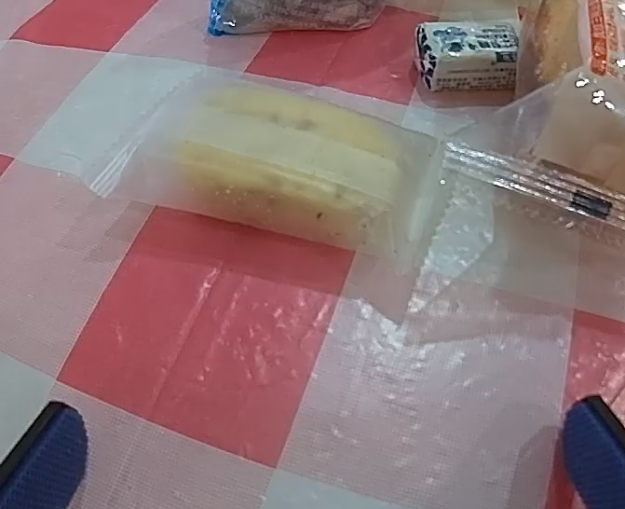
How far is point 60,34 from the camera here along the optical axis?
0.679 feet

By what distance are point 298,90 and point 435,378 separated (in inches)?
3.99

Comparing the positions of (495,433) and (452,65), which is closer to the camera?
(495,433)

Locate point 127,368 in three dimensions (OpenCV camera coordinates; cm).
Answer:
(-4.3, 2.6, 12.5)

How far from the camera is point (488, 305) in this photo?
0.132m

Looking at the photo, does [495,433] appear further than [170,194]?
No

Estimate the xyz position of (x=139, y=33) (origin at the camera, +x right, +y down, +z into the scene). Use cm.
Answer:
(-6.7, -8.5, 20.2)

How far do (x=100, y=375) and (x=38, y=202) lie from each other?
2.41 inches

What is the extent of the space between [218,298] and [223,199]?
0.99 inches

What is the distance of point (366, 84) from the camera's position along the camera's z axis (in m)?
0.179

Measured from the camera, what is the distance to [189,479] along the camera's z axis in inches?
4.37

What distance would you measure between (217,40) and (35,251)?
0.101m

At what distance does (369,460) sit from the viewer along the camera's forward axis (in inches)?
4.43

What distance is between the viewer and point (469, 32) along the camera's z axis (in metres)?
0.170

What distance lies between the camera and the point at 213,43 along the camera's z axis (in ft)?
0.641

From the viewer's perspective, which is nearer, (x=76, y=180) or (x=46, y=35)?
(x=76, y=180)

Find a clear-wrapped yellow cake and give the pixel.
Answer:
[287, 171]

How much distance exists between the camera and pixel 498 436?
0.373ft
